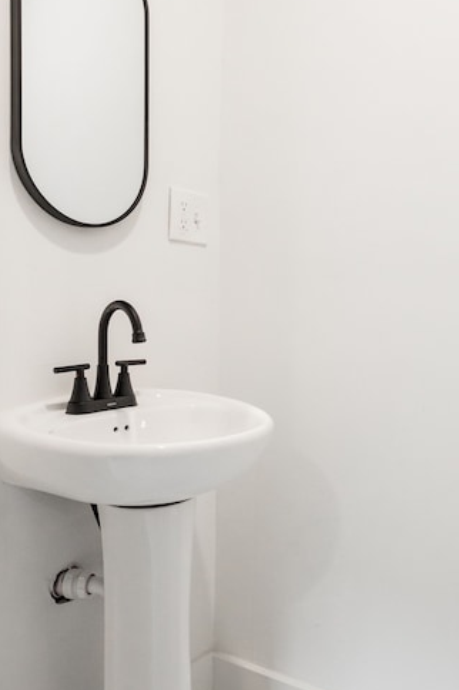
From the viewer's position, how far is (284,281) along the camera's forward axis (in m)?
1.63

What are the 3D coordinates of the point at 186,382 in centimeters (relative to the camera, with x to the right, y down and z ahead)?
(-10, 9, 168)

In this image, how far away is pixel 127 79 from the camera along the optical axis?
1.48 metres

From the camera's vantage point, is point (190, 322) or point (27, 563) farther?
point (190, 322)

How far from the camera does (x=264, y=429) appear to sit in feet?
3.90

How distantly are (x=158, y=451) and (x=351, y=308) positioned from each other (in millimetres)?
659

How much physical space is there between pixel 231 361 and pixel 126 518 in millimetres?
606

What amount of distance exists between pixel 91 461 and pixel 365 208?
822mm

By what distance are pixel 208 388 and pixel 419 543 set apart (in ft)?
2.15

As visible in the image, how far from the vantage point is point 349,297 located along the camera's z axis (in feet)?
4.95

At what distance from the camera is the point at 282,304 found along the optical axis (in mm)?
1633

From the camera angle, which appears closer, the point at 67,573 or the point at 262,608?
the point at 67,573

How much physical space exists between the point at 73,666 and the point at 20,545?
1.04 feet

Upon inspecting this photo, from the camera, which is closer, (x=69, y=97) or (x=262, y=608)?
(x=69, y=97)

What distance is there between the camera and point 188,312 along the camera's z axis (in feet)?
5.53

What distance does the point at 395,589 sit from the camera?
4.77 ft

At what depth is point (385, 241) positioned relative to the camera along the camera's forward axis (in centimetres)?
145

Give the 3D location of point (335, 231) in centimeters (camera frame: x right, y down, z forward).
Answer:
(25, -26, 153)

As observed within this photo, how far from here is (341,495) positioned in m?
1.54

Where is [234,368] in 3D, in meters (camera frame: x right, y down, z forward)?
(0.02, 0.06, 1.74)

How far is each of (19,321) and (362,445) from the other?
2.52 ft
